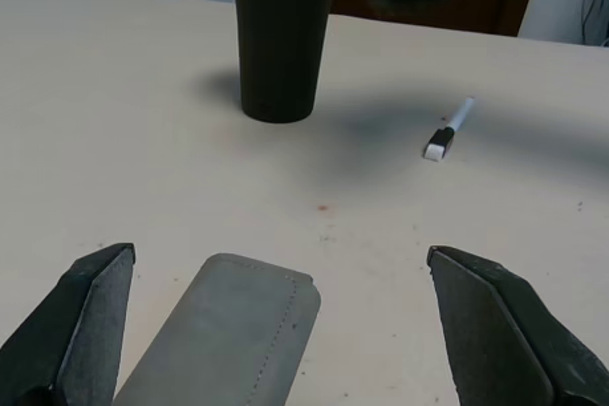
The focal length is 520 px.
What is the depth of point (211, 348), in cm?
20.2
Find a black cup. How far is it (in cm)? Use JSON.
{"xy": [283, 0], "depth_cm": 34.6}
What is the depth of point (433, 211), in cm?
31.5
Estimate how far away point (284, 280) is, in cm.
22.9
